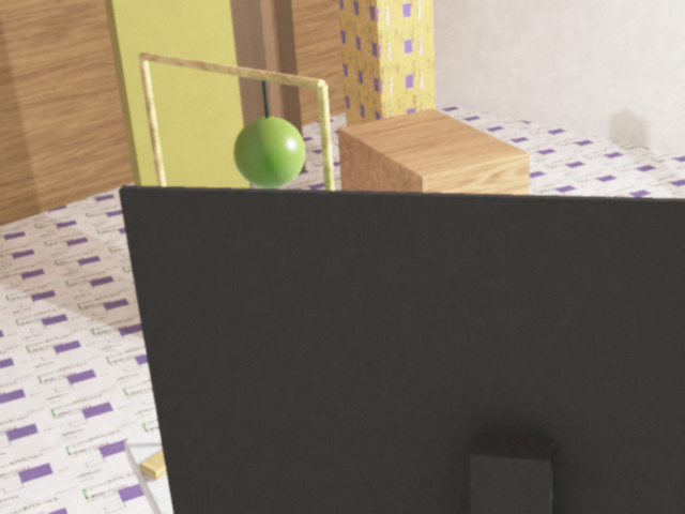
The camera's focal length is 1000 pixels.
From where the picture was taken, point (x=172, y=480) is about 31.3 inches away.
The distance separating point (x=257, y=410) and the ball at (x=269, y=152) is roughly 10.2 inches.
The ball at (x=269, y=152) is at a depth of 35.5 inches.
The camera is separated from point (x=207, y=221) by 27.0 inches.
